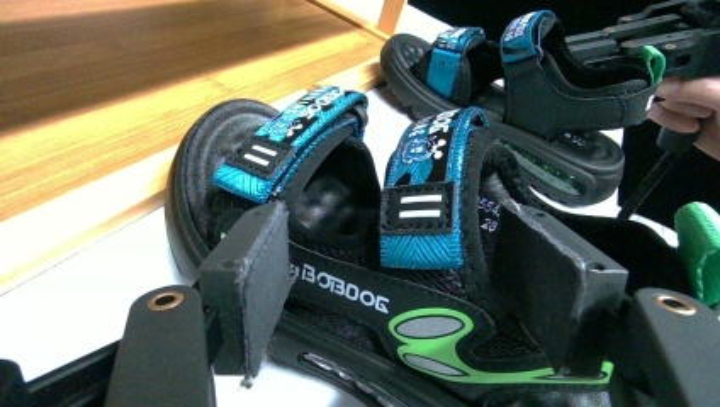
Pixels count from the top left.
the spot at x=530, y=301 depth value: 81 millimetres
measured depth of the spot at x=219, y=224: 113 millimetres
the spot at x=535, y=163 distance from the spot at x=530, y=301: 187 millimetres
